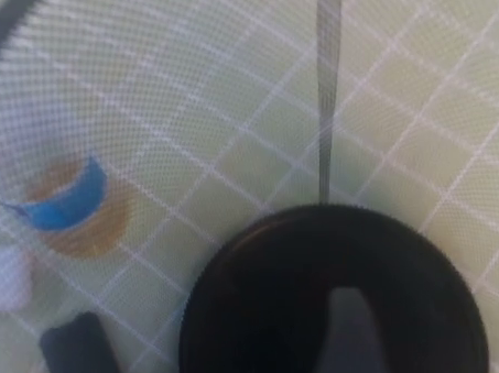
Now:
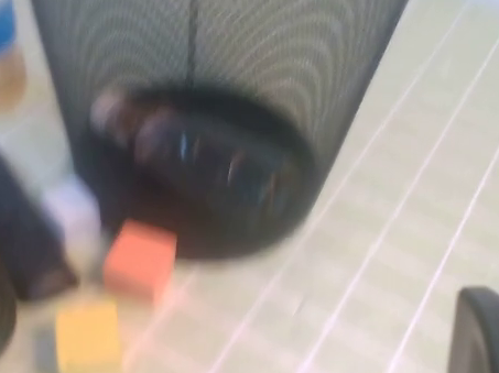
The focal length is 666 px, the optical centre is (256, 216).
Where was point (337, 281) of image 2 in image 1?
out of view
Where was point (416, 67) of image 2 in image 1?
out of view
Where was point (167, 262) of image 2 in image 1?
out of view
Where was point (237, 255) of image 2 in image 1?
out of view
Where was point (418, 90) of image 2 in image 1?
out of view
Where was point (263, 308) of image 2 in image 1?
out of view
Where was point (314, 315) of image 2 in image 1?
out of view
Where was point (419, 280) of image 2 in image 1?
out of view
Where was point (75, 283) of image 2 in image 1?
out of view
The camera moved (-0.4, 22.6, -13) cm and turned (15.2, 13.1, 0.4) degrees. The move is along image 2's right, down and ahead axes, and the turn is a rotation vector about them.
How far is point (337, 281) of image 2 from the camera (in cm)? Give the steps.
In image 1: out of view, so can't triangulate
Depth by eye: about 47.4 cm
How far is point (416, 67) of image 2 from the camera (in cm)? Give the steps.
In image 1: out of view, so can't triangulate
Depth by eye: about 63.8 cm
